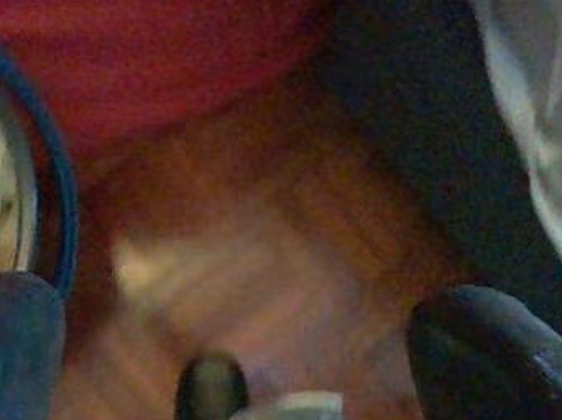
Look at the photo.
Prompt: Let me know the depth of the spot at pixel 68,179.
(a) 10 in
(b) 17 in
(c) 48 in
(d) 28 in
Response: b

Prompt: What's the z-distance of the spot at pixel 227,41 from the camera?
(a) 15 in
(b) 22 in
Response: b

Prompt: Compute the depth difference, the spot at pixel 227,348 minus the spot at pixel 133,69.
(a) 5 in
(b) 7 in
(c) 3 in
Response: a

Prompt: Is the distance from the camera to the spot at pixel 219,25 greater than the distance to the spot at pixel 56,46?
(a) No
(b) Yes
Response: b

